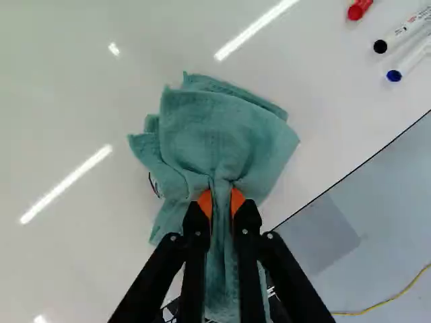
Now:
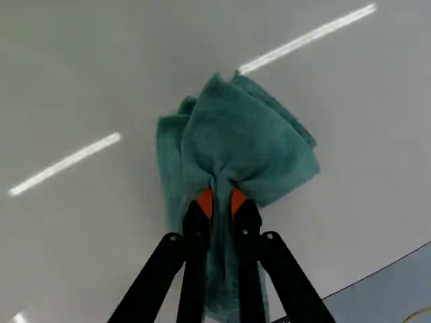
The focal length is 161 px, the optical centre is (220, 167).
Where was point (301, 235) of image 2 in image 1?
hidden
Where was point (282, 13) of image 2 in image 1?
out of view
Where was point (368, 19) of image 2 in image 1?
out of view
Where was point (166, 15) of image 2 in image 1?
out of view
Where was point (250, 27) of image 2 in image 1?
out of view
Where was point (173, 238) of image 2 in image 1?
on the gripper
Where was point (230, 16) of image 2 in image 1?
out of view
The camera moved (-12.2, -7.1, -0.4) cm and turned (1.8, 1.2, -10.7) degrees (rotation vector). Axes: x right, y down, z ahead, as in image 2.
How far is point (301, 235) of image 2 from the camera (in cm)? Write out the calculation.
Match in image 1: hidden, so can't triangulate
Depth ≈ 21.6 cm
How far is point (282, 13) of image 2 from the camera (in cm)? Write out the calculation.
Match in image 1: out of view, so can't triangulate
Depth ≈ 19.4 cm
